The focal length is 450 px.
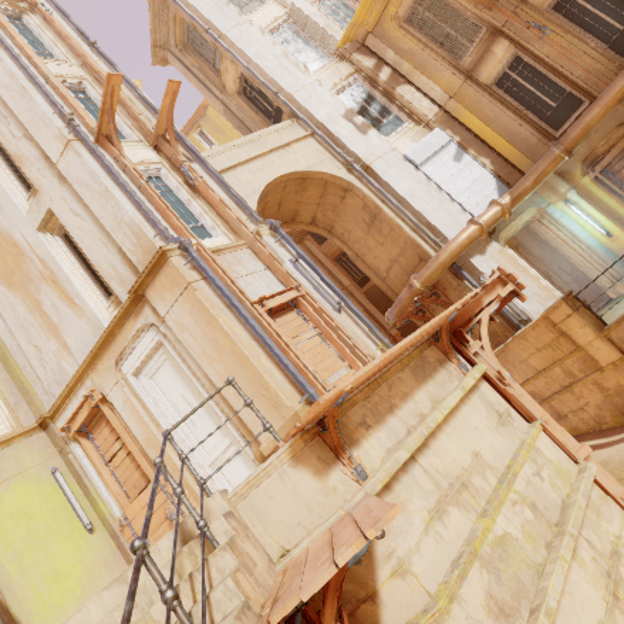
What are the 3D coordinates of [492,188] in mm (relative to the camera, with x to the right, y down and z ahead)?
(5562, -3828, 14526)

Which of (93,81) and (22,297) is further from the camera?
(93,81)

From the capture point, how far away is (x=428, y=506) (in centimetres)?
550

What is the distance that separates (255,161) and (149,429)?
8.90 m

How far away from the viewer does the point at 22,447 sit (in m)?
10.2

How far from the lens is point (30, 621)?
327 inches

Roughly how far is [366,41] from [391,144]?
420cm

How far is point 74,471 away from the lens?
10.3m

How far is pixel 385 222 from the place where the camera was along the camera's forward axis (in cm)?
1471

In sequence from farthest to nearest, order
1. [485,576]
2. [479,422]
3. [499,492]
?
[479,422] → [499,492] → [485,576]

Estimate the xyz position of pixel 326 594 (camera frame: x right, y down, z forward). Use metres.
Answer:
(0.10, 2.09, 3.33)

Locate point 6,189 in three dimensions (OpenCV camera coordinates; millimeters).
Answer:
(-7899, -3146, 11374)

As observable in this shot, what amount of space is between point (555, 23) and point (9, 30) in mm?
15006

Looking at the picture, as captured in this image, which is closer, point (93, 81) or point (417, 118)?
point (93, 81)

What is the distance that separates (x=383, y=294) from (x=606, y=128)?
15.3m

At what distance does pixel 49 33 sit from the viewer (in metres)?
13.4

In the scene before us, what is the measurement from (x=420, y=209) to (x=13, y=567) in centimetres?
1357

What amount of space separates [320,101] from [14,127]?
30.5 ft

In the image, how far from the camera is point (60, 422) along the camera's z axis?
417 inches

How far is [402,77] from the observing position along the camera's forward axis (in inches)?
630

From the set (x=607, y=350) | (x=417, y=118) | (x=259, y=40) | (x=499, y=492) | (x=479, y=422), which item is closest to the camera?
(x=499, y=492)

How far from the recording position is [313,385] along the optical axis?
8.68 meters

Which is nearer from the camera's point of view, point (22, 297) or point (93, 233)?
point (93, 233)
